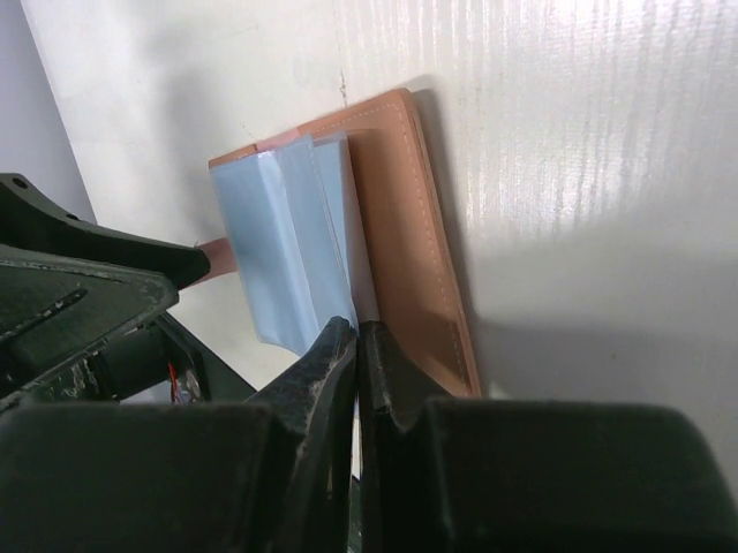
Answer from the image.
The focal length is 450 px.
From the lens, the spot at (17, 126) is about 59.4 centimetres away.
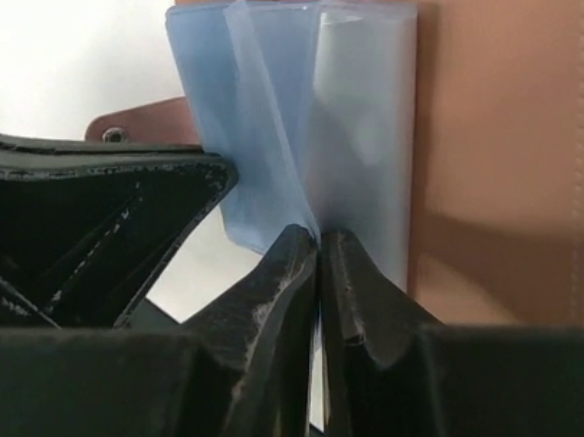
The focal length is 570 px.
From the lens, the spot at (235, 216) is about 20.8 centimetres away.
